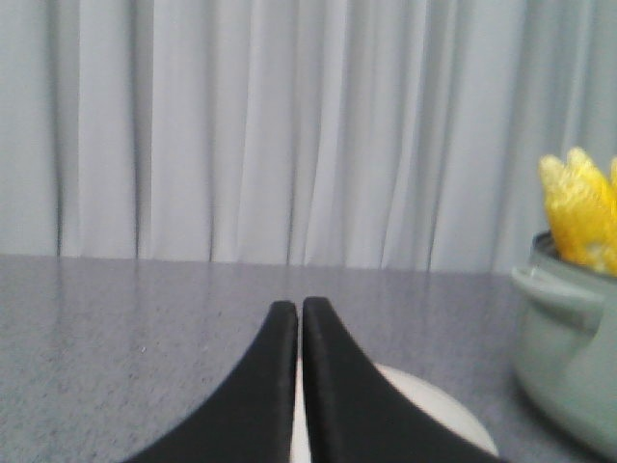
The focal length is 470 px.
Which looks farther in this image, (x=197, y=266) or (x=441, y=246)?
(x=441, y=246)

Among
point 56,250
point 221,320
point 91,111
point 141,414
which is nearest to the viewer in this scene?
point 141,414

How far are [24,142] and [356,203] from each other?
1.750 ft

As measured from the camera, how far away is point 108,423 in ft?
1.186

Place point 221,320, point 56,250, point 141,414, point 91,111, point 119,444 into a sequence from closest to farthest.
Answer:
point 119,444 < point 141,414 < point 221,320 < point 91,111 < point 56,250

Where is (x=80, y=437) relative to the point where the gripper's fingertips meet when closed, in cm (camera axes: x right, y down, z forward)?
(-15.6, 13.3, 22.4)

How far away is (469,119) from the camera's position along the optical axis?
30.43 inches

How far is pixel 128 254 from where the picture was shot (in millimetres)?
788

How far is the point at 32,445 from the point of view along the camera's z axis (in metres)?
0.333

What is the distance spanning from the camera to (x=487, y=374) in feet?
1.541

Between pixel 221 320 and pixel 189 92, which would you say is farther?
pixel 189 92

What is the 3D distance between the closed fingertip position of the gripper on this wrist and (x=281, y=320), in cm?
2.1

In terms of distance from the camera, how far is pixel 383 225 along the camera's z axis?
80.5 centimetres

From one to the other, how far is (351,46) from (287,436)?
0.736m

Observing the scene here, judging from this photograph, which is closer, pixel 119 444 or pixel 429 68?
pixel 119 444

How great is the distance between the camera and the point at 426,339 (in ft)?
1.783

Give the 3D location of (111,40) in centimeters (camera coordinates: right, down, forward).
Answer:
(-27.9, -25.4, 72.0)

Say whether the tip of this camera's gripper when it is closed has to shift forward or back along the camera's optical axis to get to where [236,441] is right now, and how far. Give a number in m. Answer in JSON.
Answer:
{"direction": "back", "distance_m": 0.059}

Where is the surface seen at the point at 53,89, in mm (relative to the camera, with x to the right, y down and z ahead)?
(-381, -188, 750)

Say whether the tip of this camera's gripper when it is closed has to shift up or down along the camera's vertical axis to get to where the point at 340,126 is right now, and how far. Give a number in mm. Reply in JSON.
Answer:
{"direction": "up", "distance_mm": 161}

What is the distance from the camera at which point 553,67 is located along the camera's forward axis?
0.779m

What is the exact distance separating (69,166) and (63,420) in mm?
508

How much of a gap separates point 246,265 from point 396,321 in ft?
0.943

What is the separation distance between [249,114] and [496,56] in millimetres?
397

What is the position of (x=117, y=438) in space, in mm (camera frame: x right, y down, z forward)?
(-130, 164, 346)

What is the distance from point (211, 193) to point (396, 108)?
13.01 inches

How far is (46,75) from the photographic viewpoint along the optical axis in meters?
0.739
